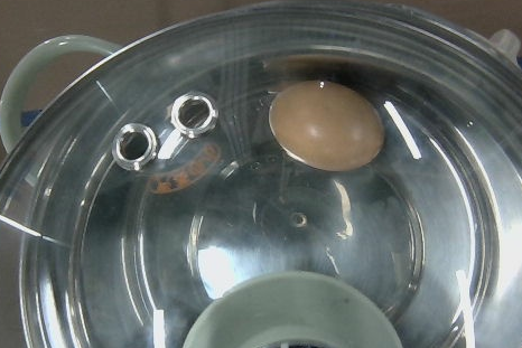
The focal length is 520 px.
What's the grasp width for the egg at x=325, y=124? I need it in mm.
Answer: 60 mm.
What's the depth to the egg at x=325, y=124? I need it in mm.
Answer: 244 mm.
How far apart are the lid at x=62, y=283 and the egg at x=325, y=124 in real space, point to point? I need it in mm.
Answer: 138 mm.
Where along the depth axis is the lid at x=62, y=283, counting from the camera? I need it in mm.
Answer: 224 mm.
